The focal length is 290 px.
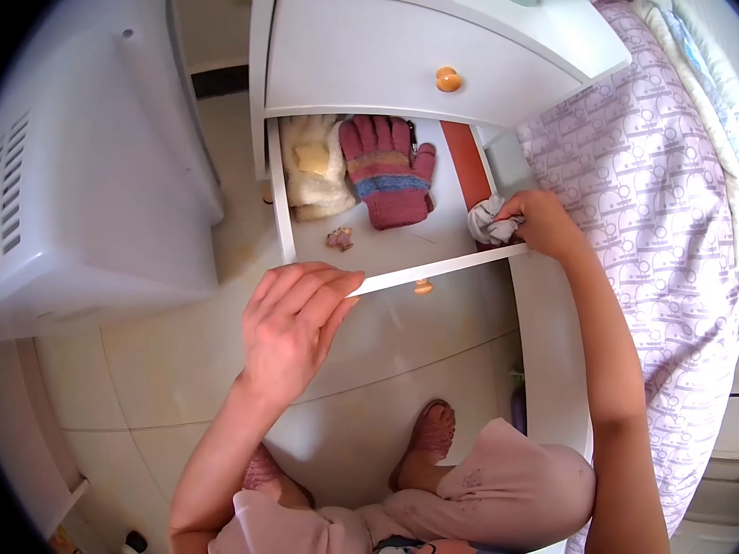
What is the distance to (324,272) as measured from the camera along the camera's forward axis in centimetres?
21.7

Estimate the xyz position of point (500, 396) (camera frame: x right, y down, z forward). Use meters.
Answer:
(0.308, 0.287, 0.585)

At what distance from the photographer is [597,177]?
0.221 meters

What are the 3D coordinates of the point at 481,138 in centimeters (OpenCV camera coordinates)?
(16.0, -20.3, 35.6)

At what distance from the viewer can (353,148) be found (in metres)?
0.329

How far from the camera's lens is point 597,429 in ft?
0.674

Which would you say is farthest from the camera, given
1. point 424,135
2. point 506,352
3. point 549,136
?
point 506,352

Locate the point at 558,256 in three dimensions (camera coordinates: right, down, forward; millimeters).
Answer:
(197, -22, 250)

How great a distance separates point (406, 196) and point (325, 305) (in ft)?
0.653

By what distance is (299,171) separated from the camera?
0.302 meters

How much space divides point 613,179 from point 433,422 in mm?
503

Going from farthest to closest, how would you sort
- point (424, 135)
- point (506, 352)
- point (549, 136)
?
point (506, 352), point (424, 135), point (549, 136)

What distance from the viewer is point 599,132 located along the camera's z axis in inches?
8.22

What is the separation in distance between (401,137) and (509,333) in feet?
1.633

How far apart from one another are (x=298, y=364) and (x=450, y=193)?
0.332 meters

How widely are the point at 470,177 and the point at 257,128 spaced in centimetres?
30.6

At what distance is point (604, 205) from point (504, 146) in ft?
0.720

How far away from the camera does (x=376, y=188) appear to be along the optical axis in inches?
13.35

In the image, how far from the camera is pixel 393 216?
13.15 inches

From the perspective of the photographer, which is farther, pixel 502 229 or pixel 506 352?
pixel 506 352

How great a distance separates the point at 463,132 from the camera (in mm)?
372

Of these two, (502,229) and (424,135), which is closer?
(502,229)
